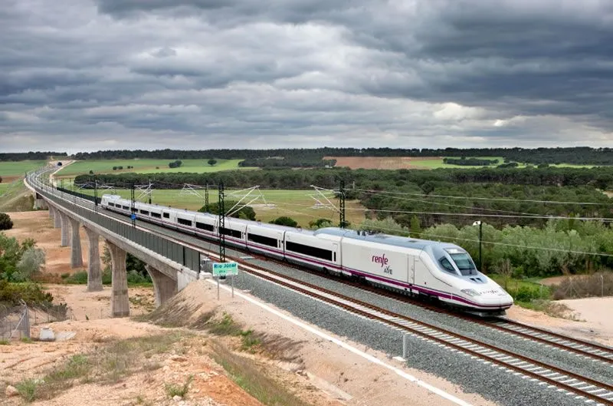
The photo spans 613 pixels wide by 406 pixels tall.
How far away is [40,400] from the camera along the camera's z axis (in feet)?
54.2

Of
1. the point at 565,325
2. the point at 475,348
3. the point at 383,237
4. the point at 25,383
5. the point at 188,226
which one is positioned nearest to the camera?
the point at 25,383

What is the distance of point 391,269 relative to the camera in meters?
29.8

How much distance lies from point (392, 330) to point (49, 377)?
40.6 feet

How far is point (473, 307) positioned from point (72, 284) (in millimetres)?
67398

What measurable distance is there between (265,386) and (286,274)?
20182mm

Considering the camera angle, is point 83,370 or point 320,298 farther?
point 320,298

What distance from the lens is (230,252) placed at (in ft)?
165

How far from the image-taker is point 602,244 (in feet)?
206

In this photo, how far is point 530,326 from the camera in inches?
960

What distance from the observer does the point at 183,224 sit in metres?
66.2

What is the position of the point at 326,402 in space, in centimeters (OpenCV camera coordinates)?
(62, 608, 1822)

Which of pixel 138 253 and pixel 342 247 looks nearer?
pixel 342 247

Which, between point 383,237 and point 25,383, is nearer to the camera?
point 25,383

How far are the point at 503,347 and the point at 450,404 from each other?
5776mm

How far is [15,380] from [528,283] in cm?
4199

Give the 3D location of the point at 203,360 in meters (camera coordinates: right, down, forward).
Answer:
(-3.36, 5.11, 19.42)

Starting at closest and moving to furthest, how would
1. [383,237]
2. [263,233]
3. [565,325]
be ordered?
1. [565,325]
2. [383,237]
3. [263,233]

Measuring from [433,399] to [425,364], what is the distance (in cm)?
274

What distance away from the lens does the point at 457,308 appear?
26344mm

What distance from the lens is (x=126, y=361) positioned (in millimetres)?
19875

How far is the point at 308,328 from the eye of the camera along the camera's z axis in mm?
24859

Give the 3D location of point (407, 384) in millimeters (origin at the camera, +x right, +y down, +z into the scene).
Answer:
(3064, 5522, 18141)
